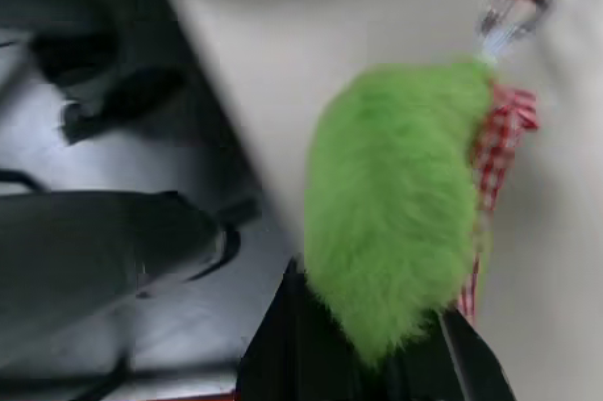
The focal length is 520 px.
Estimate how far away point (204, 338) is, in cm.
82.1
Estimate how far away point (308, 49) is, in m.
0.144
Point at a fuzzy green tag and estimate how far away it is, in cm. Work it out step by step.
Pixel: (390, 196)
Edge pixels: (304, 197), (476, 219)
Size in the image = sqrt((476 - 304)**2 + (219 - 197)**2) = 173 px
Physical size ~ 2.4 cm
Distance from the camera = focal length * physical size / size in the image = 520 * 2.4 / 173 = 7.2 cm
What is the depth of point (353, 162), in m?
0.072
